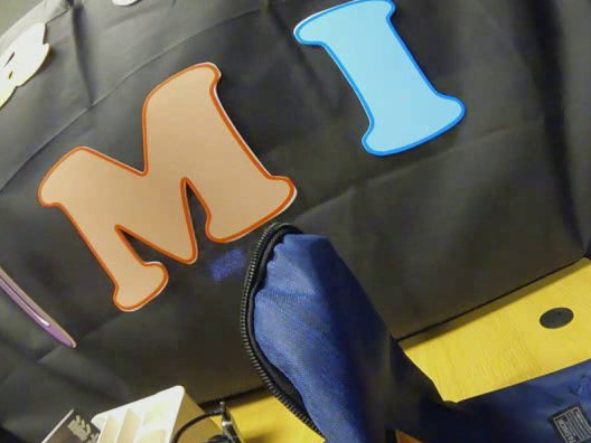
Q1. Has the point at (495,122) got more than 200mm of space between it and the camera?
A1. yep

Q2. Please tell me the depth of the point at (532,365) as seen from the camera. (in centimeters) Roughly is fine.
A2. Approximately 35cm.

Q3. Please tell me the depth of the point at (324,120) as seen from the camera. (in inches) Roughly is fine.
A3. About 19in.

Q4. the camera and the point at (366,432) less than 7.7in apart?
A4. yep

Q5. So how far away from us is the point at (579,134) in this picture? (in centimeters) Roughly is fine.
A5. 43cm, roughly.

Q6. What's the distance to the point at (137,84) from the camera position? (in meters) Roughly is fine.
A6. 0.51m, roughly.

